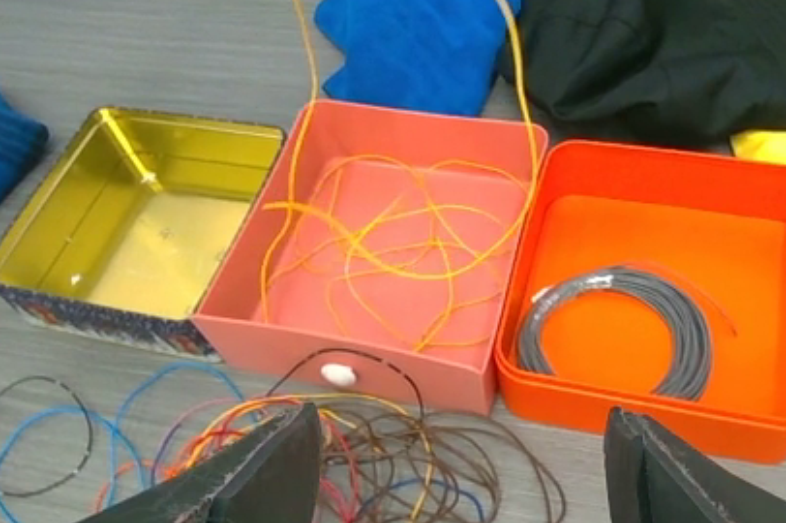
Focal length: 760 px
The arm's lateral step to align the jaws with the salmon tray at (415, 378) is 3.5 cm to the left.
